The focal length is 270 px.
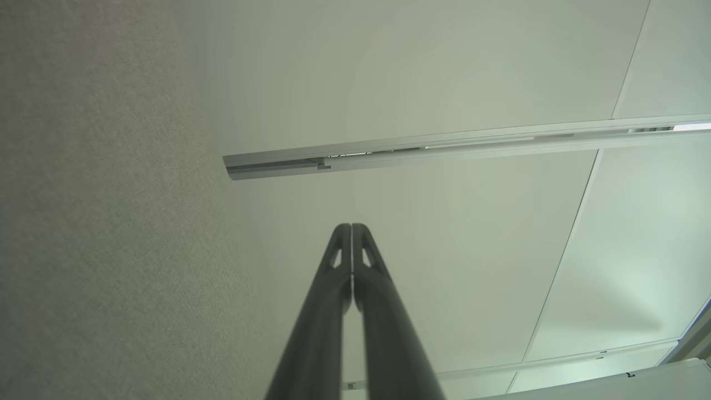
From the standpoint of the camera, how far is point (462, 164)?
28.47 inches

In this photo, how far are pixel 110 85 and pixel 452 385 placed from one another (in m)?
1.46

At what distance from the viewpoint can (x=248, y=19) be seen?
54.1 centimetres

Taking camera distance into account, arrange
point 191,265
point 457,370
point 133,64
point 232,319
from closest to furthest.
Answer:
point 133,64 < point 191,265 < point 232,319 < point 457,370

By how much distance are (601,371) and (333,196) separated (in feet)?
5.16

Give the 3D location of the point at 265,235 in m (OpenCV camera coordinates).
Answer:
(-0.268, 0.073, 0.799)

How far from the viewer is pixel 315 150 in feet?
2.27

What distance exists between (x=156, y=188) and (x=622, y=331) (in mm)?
1692

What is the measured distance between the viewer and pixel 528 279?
3.028 ft

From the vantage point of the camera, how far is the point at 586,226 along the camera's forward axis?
32.77 inches

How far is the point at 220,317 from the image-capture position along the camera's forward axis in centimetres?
30.1

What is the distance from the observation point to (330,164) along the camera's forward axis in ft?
2.34

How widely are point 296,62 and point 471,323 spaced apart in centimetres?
103.0

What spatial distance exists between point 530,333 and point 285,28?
1316 mm

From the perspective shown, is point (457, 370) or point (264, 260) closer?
point (264, 260)

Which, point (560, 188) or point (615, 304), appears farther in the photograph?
point (615, 304)

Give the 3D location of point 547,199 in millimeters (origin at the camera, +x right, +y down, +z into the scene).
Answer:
(555, -31, 779)

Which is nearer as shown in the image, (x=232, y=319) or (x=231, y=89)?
(x=232, y=319)

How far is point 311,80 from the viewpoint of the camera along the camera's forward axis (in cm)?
60.9

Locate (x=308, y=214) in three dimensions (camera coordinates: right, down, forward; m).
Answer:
(-0.136, 0.010, 0.775)

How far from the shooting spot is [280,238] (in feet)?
2.64

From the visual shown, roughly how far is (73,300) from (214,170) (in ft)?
0.72

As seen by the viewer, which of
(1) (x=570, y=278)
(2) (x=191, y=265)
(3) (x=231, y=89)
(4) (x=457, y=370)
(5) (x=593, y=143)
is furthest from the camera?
(4) (x=457, y=370)
